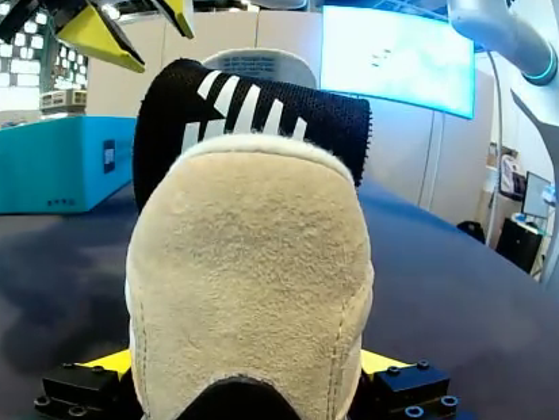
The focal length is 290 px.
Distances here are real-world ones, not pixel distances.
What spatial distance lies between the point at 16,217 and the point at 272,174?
18.09 inches

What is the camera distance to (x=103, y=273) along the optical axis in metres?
0.210

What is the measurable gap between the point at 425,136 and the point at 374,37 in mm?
1055

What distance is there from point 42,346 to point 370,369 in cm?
18.1

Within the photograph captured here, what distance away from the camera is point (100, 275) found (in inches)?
8.07

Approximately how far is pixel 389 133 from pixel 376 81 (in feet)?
2.157

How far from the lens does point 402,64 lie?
156.6 centimetres

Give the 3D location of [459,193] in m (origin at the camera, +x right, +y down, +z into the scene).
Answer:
(1.794, -0.212, 2.443)

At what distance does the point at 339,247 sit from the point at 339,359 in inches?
1.05

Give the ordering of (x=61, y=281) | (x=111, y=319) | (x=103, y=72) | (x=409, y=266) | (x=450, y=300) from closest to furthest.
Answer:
(x=111, y=319) → (x=61, y=281) → (x=450, y=300) → (x=409, y=266) → (x=103, y=72)

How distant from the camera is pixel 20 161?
287mm

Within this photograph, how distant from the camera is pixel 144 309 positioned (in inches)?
2.28

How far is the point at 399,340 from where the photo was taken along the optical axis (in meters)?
0.175

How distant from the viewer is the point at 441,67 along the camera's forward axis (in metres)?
1.477

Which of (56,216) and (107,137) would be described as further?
(107,137)

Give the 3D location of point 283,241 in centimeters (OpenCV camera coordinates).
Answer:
(0.1, 0.7, 5.9)

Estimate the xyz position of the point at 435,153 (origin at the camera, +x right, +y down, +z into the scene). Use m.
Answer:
(1.420, -0.536, 2.303)

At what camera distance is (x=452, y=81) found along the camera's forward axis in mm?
1479

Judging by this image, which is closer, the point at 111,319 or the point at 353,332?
the point at 353,332

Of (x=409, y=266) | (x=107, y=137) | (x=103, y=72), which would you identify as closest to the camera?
(x=409, y=266)

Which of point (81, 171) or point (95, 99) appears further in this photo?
point (95, 99)

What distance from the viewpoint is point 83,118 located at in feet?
0.988

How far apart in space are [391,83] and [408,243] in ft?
5.327
